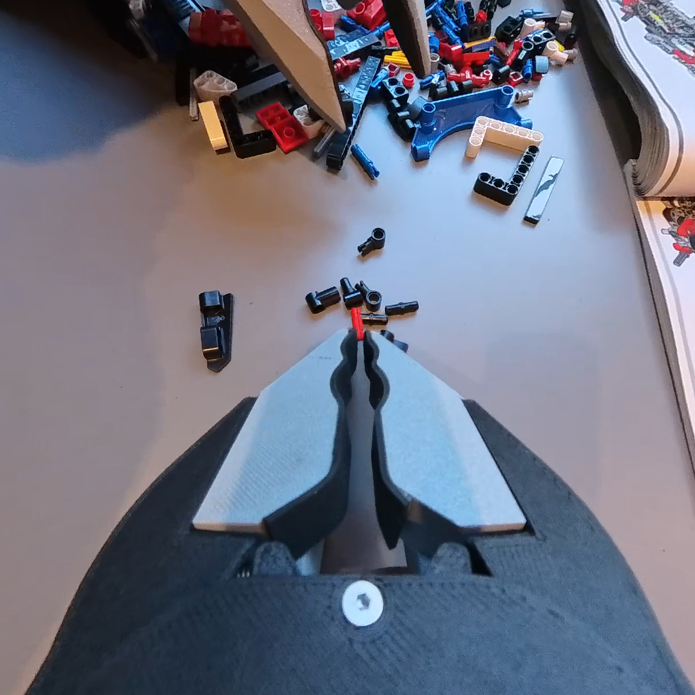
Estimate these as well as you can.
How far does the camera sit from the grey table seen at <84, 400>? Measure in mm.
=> It's roughly 157 millimeters from the lens.
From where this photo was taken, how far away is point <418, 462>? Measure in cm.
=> Depth: 8 centimeters.
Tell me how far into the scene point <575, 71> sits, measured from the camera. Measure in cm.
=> Roughly 23 centimeters from the viewpoint.
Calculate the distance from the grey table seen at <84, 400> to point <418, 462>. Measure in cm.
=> Approximately 16 centimeters.
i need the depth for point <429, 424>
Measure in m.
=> I'd estimate 0.09 meters.
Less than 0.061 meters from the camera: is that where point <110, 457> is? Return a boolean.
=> False
